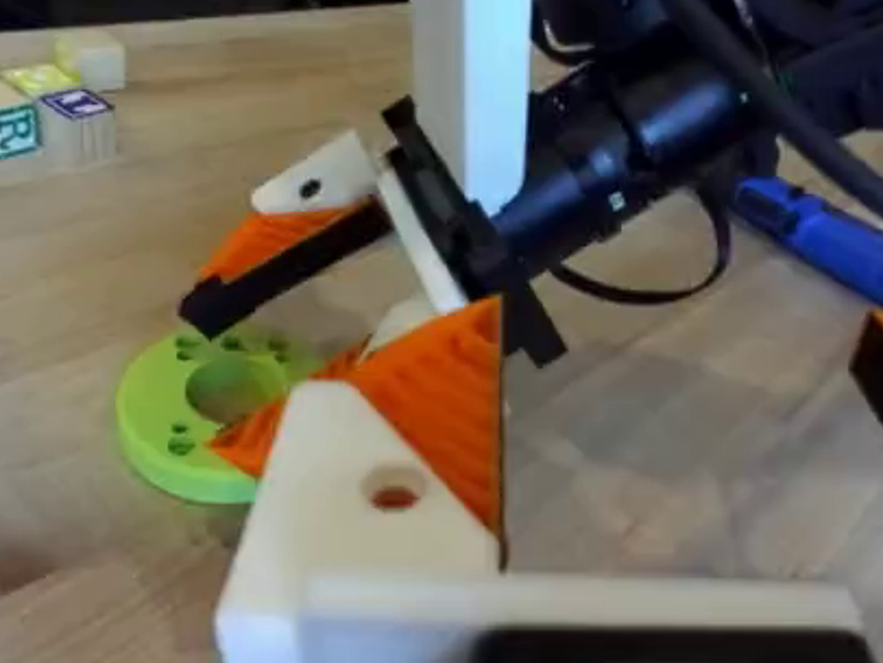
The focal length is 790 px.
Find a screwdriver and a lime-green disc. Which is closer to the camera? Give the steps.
Screwdriver: pixel (827, 236), depth ≈ 58.6 cm
Lime-green disc: pixel (197, 384), depth ≈ 34.6 cm
Depths: 34.6 < 58.6
Answer: lime-green disc
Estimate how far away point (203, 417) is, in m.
0.325
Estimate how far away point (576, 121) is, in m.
0.282
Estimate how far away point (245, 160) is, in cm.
51.3
